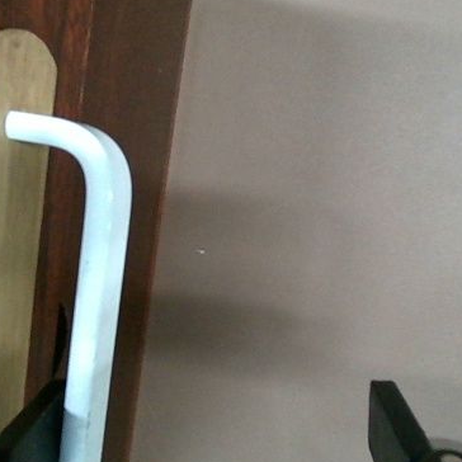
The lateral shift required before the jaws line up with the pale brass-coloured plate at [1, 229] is 59 millimetres left.
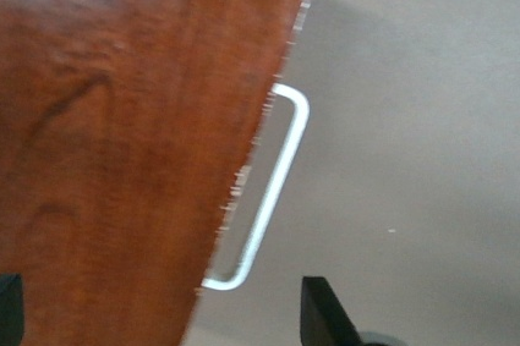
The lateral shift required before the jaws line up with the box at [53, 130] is 75 millimetres left.
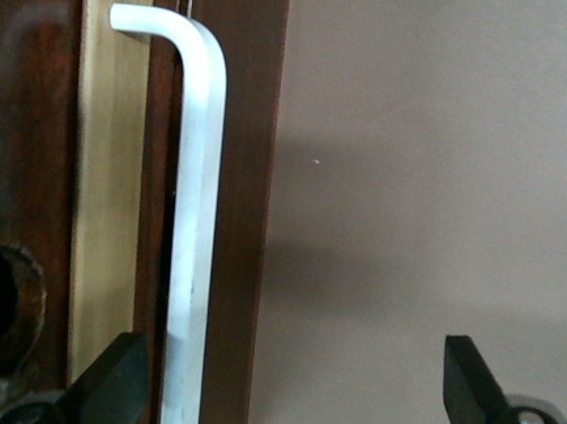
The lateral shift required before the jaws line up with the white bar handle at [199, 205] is 26 millimetres left.
